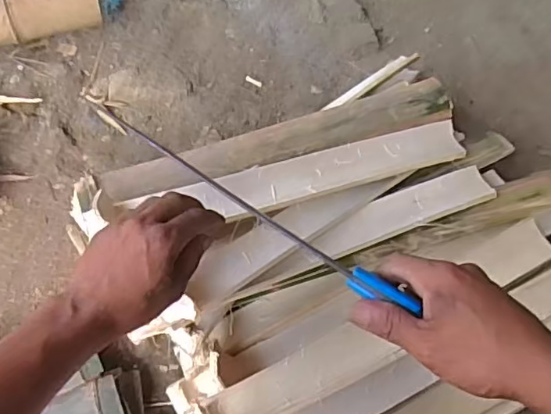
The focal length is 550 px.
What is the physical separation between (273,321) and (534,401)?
381 millimetres

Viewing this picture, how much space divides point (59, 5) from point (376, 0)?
0.502m

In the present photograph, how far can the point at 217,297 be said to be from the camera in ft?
1.914

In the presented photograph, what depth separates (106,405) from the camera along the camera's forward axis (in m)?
0.583

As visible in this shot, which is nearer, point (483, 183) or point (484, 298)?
point (484, 298)

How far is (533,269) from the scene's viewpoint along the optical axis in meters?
0.650

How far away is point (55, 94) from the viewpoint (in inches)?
31.36

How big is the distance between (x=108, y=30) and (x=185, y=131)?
227 millimetres

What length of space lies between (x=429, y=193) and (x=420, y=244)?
64mm

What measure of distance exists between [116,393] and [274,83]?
1.570ft

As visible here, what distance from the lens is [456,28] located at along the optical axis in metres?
0.893

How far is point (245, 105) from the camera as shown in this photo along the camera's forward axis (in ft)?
2.626

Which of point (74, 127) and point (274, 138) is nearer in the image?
point (274, 138)

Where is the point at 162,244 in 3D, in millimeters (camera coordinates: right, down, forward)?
(-87, 29, 425)

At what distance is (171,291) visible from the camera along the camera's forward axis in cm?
44.4

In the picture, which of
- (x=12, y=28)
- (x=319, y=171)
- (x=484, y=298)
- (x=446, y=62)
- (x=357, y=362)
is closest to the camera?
(x=484, y=298)

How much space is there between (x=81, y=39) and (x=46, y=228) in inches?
12.16

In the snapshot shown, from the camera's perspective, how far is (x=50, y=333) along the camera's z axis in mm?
368

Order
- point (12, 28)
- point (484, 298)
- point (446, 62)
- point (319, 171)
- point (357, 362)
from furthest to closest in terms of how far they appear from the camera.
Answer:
point (446, 62)
point (12, 28)
point (319, 171)
point (357, 362)
point (484, 298)

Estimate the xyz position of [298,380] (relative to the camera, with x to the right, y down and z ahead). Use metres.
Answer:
(0.024, 0.179, 0.576)

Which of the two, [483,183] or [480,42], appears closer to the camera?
[483,183]

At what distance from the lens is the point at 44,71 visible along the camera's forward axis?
0.816 metres

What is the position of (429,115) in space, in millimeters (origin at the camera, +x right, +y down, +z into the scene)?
(195, -117, 709)
